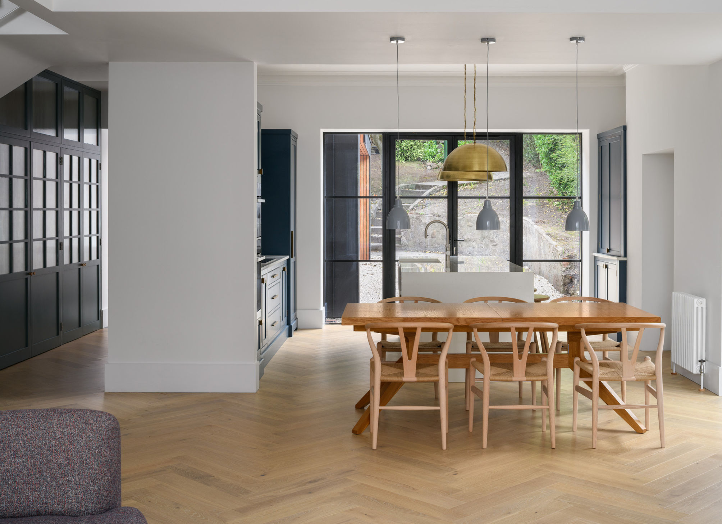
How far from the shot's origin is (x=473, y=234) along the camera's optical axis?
7917 mm

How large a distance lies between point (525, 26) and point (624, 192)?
3.41m

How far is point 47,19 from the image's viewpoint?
3.95 meters

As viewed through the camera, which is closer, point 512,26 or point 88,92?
point 512,26

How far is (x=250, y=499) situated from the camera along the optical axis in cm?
315

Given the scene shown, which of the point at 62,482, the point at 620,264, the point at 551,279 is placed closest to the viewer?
the point at 62,482

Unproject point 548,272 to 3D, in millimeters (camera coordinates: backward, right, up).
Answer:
(-7962, 2381, -127)

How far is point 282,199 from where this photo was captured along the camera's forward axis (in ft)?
23.7

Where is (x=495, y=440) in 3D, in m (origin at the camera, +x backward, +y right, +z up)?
(-3.97, 0.84, -1.11)

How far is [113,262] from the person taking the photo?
16.6 ft

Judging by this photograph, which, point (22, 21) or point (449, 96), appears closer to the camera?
point (22, 21)

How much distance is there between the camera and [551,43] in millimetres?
4361

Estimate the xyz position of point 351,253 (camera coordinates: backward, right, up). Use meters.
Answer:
(-8.07, -0.12, 0.11)

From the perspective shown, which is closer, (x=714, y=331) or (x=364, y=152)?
(x=714, y=331)

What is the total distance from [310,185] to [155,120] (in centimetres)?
292

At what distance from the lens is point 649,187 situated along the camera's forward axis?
250 inches

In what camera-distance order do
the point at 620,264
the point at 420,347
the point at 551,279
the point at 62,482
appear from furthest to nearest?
the point at 551,279
the point at 620,264
the point at 420,347
the point at 62,482

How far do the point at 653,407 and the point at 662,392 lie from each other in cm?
39

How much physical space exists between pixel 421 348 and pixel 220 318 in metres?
1.62

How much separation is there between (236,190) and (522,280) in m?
2.45

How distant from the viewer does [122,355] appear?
5.10m

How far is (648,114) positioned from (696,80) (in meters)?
0.99

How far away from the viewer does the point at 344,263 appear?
26.6ft
